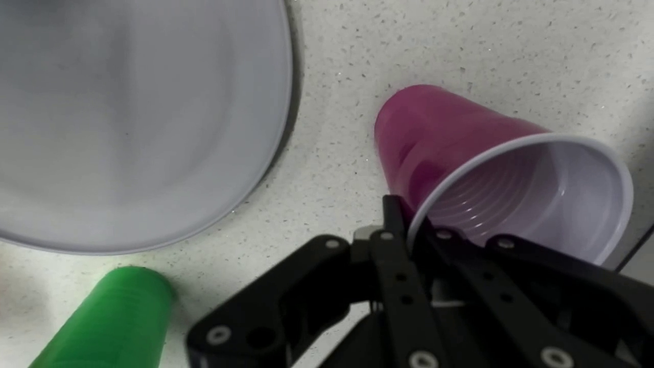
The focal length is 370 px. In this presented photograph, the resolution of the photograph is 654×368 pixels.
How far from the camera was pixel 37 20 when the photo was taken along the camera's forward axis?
0.632 feet

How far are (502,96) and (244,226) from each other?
19.3cm

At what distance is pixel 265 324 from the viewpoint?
90 millimetres

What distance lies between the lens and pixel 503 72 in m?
0.226

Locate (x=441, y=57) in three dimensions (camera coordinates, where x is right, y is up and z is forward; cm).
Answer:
(6.5, 7.4, 21.8)

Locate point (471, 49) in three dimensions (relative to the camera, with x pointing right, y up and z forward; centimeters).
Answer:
(8.2, 7.8, 21.7)

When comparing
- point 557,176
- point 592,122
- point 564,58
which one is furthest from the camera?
point 592,122

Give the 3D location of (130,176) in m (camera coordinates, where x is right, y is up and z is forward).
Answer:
(-0.128, 0.005, 0.239)

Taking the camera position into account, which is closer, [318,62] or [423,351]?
[423,351]

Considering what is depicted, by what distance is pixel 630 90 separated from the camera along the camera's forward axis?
9.37 inches

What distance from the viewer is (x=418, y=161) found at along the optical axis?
0.490 feet

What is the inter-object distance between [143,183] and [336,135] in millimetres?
128

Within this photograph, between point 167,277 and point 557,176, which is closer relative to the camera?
point 557,176

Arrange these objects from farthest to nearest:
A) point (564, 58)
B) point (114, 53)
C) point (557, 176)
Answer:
point (564, 58) > point (114, 53) > point (557, 176)

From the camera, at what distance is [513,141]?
11.8 centimetres

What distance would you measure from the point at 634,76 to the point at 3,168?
15.63 inches

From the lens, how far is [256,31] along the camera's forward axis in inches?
7.71

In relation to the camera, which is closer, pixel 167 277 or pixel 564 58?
pixel 564 58

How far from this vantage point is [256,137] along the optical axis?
0.736 ft

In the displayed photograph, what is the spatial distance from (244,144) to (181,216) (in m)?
0.070

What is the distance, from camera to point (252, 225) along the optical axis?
0.888ft

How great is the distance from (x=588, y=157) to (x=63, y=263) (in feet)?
1.108

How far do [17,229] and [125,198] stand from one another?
0.078m
